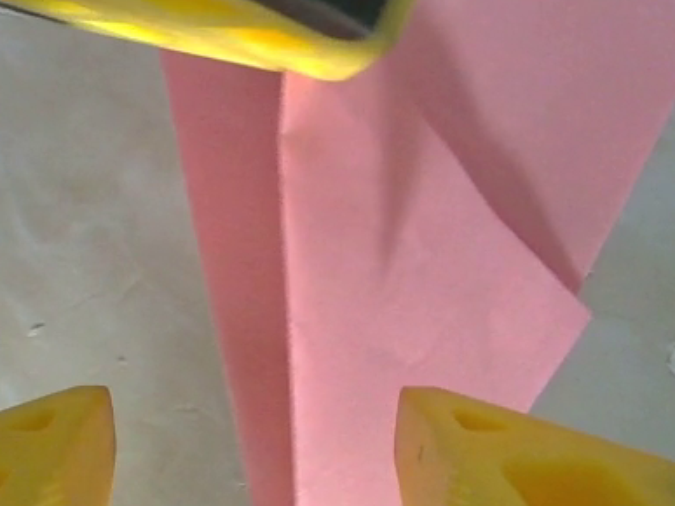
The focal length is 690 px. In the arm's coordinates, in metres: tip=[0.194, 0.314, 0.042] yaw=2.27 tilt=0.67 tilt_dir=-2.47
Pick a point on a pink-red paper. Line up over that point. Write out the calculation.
Pink-red paper: at (402, 220)
Spot straight below the gripper: (252, 393)
Error right in the image ≈ 0.030 m
Error up in the image ≈ 0.032 m
Image right, in the arm's axes = (cos(yaw), sin(yaw)) = (cos(2.27), sin(2.27)) = (-0.644, 0.765)
Image up, in the arm's axes = (-sin(yaw), cos(yaw)) = (-0.765, -0.644)
Move = error right * image right + error up * image up = 0.030 * (-0.644, 0.765) + 0.032 * (-0.765, -0.644) = (-0.044, 0.002) m
Target = tip + move = (0.194, 0.314) + (-0.044, 0.002) = (0.150, 0.316) m
Distance to move = sqrt((-0.044)^2 + 0.002^2) = 0.044 m
Lined up before the move (within 0.02 m)? 0.044 >= 0.02, so no
